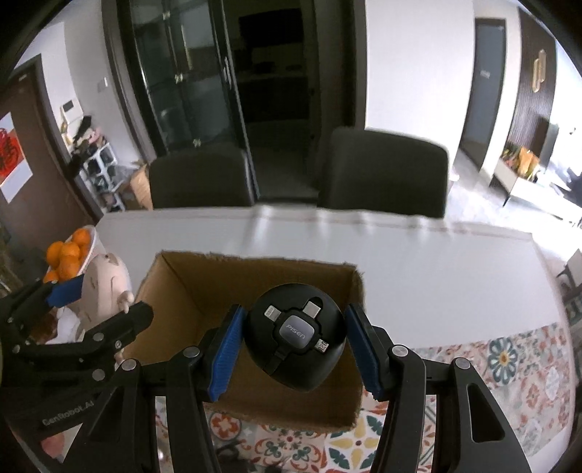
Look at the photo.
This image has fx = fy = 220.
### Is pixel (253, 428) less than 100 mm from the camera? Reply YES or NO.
NO

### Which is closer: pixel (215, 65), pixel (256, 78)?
pixel (215, 65)

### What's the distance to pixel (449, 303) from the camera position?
320 mm

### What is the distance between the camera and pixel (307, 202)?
1605 mm

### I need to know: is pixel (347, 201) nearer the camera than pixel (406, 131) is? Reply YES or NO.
YES

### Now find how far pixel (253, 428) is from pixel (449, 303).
372 mm

